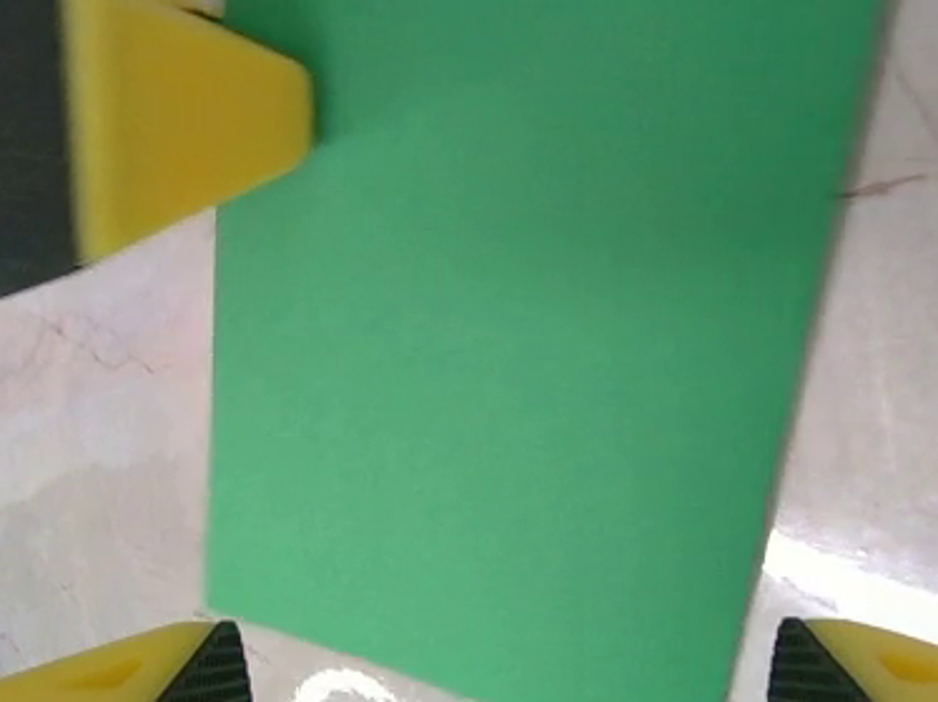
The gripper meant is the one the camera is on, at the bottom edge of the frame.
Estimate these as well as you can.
In the end effector's frame, what displacement reaches the green sheet at pixel <600, 43>? Round it.
=> 1 inch to the right; 2 inches up; 3 inches forward
